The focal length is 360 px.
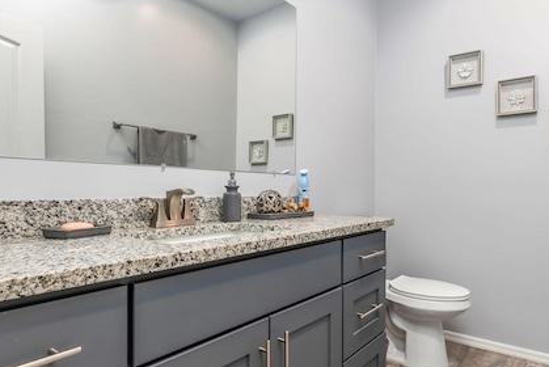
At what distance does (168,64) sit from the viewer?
146 cm

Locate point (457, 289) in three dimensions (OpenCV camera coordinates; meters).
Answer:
(1.03, 0.59, 1.87)

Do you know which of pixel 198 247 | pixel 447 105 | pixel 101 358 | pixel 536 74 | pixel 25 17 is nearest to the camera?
pixel 101 358

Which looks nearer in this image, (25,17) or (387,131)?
(25,17)

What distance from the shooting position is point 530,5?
6.36 feet

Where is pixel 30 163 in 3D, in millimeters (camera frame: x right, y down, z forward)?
(-670, -55, 1120)

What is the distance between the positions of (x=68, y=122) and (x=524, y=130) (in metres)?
2.22

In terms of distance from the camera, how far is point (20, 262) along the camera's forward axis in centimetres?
69

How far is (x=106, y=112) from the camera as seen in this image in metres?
1.29

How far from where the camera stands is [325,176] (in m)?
2.13

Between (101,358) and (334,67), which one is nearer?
(101,358)

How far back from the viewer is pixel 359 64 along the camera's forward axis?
2.43m

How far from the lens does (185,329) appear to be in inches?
31.2

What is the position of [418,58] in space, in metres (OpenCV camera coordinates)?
(1.01, -0.87, 2.39)

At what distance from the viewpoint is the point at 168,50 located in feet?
4.79

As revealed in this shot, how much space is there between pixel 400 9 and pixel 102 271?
2615 mm

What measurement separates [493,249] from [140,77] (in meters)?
2.09

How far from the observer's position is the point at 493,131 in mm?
2044

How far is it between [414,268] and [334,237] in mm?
1420

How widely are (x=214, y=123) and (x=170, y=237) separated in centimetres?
56

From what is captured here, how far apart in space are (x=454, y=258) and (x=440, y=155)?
0.69m

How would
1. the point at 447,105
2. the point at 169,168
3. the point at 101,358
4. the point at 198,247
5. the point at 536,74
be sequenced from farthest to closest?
the point at 447,105
the point at 536,74
the point at 169,168
the point at 198,247
the point at 101,358

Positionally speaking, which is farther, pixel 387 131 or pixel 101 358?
pixel 387 131
